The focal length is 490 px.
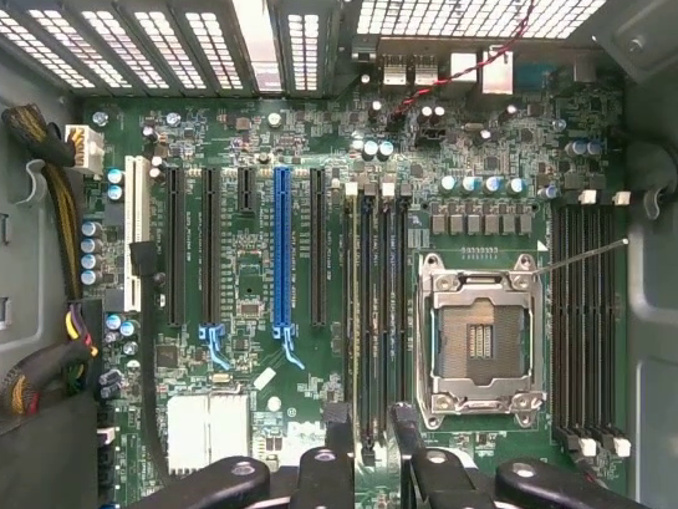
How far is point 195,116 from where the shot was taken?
0.937 ft

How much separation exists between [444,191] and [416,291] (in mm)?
61

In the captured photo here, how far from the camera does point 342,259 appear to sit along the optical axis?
0.286 metres

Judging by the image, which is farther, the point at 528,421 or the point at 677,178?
the point at 528,421

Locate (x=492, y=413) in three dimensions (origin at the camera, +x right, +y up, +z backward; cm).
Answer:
(9.1, -9.5, -28.9)

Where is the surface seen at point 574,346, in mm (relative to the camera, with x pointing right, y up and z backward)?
(139, -54, -287)

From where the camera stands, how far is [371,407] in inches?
11.11

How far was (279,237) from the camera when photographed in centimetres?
27.4

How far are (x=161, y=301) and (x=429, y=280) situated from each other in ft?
0.513

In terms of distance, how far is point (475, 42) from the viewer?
260 millimetres

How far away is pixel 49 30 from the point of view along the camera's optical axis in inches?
8.04

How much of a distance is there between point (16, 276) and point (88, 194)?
0.222 feet

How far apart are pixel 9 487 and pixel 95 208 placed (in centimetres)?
15.2

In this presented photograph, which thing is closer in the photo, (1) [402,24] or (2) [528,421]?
(1) [402,24]

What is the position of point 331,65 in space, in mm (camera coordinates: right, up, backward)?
(-4, 94, -245)

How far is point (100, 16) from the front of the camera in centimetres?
19.4

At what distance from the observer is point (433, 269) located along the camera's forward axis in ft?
0.945

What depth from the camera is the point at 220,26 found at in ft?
0.669

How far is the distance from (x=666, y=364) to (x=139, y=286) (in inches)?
11.43

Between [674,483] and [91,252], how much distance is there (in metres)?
0.343

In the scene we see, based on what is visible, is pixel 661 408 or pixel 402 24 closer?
pixel 402 24
